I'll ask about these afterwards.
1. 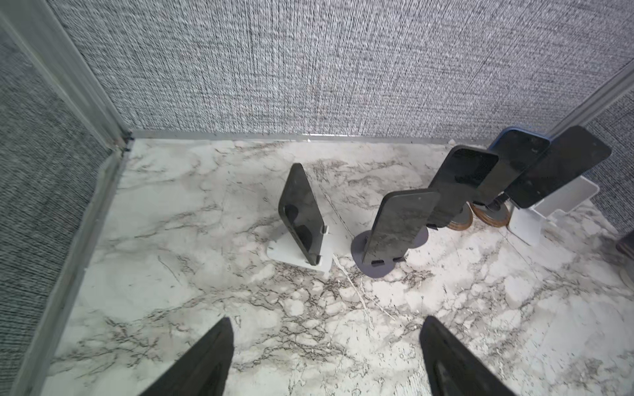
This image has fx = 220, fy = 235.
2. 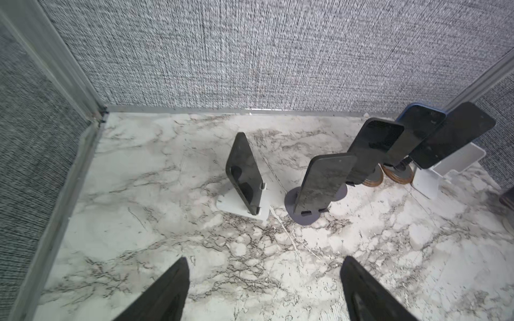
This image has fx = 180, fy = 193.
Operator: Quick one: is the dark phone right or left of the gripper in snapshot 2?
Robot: right
